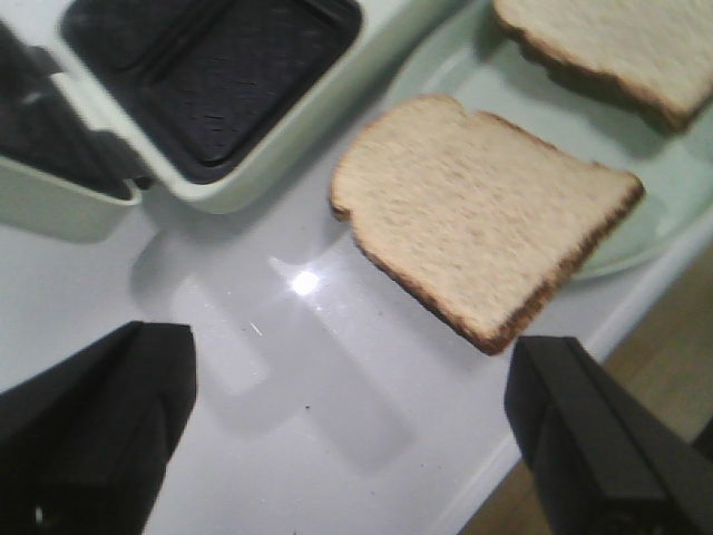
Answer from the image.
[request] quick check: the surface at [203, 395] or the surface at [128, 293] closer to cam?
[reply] the surface at [203, 395]
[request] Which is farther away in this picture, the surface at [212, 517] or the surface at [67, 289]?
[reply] the surface at [67, 289]
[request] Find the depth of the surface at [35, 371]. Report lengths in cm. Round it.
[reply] around 38 cm
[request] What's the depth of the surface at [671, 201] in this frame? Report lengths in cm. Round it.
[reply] around 26 cm
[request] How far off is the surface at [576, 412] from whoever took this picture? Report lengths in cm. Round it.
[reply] around 8 cm
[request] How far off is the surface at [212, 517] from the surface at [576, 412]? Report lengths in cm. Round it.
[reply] around 27 cm
